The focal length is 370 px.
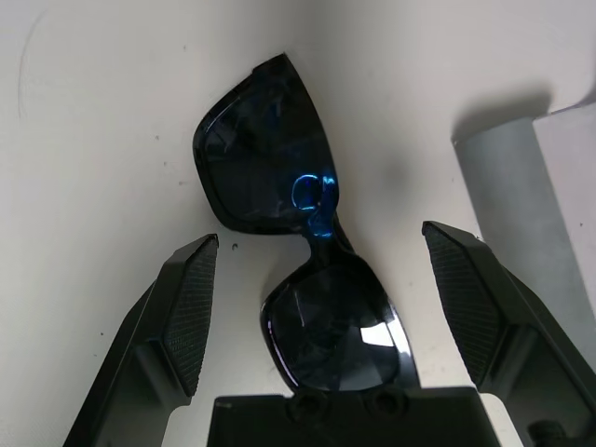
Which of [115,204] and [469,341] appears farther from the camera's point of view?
[115,204]

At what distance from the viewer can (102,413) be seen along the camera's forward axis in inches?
2.58

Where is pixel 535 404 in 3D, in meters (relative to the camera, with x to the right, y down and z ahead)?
(0.049, 0.037, 0.074)

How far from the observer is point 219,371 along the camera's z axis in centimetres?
15.7

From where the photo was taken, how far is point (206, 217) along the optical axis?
0.16 metres

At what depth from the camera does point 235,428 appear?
0.194ft

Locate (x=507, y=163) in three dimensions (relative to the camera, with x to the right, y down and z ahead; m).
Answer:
(0.095, -0.027, 0.162)

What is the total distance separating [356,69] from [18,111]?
0.15m

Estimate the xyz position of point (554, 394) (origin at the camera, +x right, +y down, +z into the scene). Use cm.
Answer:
(4.9, 3.2, 6.8)

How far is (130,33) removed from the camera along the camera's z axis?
15.7 cm

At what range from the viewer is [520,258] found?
0.546 feet

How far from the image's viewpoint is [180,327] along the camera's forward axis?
8.9cm

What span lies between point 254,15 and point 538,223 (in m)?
0.15

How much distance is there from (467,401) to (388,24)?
0.17 meters

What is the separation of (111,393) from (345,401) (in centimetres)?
4.4

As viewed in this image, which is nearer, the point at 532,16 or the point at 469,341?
the point at 469,341

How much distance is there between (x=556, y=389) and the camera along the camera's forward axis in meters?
0.07

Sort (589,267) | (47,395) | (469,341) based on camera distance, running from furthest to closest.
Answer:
(589,267), (47,395), (469,341)

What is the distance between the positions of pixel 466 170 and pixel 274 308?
0.11m

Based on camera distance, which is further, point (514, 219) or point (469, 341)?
point (514, 219)

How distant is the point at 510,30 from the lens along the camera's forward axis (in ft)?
0.59

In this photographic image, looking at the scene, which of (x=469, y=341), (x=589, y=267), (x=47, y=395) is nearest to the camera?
(x=469, y=341)

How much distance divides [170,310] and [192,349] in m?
0.02
